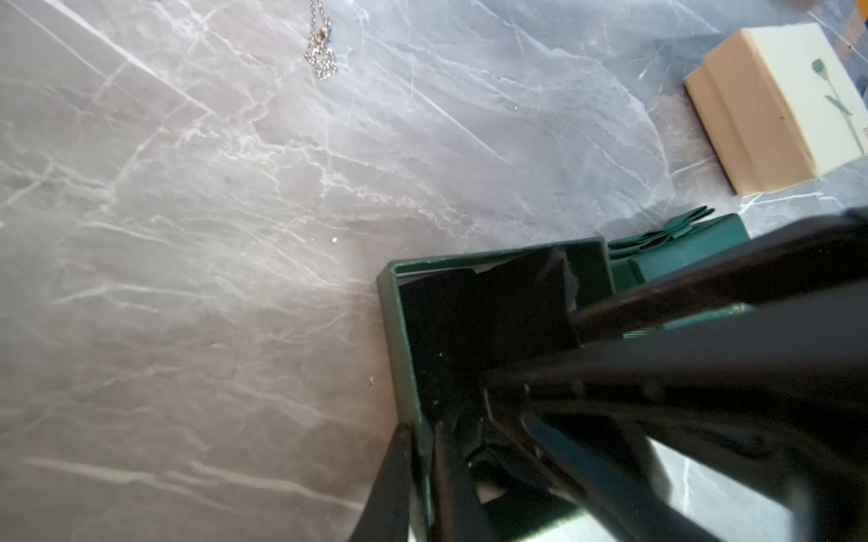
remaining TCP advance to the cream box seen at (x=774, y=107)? About 12.5 centimeters.
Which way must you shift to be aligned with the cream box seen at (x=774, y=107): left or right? Right for the cream box seen at (x=774, y=107).
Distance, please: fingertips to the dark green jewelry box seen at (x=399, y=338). approx 3.0 centimeters
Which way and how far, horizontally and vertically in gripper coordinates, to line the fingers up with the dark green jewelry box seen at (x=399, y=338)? The gripper should go 0.9 centimeters to the left and 2.1 centimeters up.
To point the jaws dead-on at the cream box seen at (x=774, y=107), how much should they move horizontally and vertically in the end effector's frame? Aligning the claw with the cream box seen at (x=774, y=107) in the end effector's frame takes 19.4 centimeters to the right and 8.5 centimeters up.
